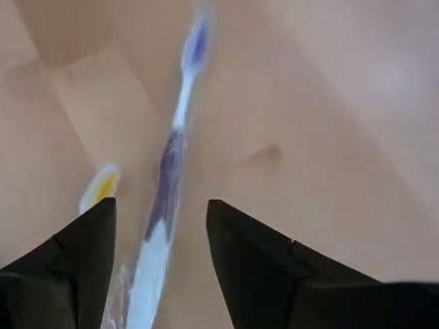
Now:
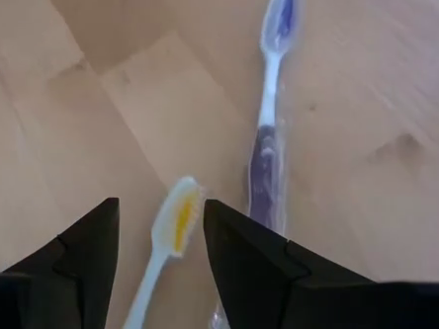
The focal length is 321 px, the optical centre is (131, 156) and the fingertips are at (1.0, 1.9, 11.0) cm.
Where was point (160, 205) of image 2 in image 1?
[88, 185]
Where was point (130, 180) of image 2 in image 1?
[66, 162]
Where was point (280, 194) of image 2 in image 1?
[179, 182]
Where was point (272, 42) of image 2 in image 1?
[188, 65]
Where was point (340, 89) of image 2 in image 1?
[234, 106]
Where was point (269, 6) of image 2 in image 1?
[189, 35]
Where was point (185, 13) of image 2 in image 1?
[125, 28]
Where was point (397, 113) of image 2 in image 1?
[270, 126]
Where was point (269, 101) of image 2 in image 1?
[180, 111]
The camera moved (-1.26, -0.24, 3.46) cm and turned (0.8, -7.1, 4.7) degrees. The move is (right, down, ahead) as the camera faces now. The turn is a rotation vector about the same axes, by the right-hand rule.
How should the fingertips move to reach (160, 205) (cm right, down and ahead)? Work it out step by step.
Match in image 1: (88, 185)
Lens distortion: small
With the camera's turn undone = (88, 185) rotated by (-0.8, 7.1, -4.7) degrees = (131, 191)
Parallax in x = 131 - 160 = -29 px
Pixels from centre = 131 - 131 = 0 px
Depth = (focal length · move right - pixels from centre · move ahead) / parallax = (321 · (-1.26) - 0 · 3.46) / (-29) = (-404.46 - 0) / (-29) = -404.46 / (-29) = 13.9 cm
Right of the camera = (x - centre x) · depth / focal length = (160 - 131) · 13.9 / 321 = 1.3 cm
Down from the camera = (y - centre y) · depth / focal length = (205 - 156) · 13.9 / 321 = 2.1 cm
From the fingertips = (right, down, depth) - fingertips = (1.3, 2.1, 13.9) - (1.0, 1.9, 11.0) = (0.3, 0.2, 2.9) cm
If I closed now, would that point be between the fingertips? no
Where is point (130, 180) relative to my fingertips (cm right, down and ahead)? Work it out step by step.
Match in image 1: (66, 162)
Lens distortion: small
With the camera's turn undone = (66, 162) rotated by (-0.8, 7.1, -4.7) degrees = (107, 170)
Parallax in x = 107 - 130 = -23 px
Pixels from centre = 107 - 131 = -24 px
Depth = (focal length · move right - pixels from centre · move ahead) / parallax = (321 · (-1.26) - (-24) · 3.46) / (-23) = (-404.46 - (-83.04)) / (-23) = -321.42 / (-23) = 14.0 cm
Right of the camera = (x - centre x) · depth / focal length = (130 - 131) · 14.0 / 321 = 0.0 cm
Down from the camera = (y - centre y) · depth / focal length = (180 - 156) · 14.0 / 321 = 1.0 cm
From the fingertips = (right, down, depth) - fingertips = (0.0, 1.0, 14.0) - (1.0, 1.9, 11.0) = (-1.0, -0.9, 3.0) cm
If I closed now, would that point be between the fingertips? no
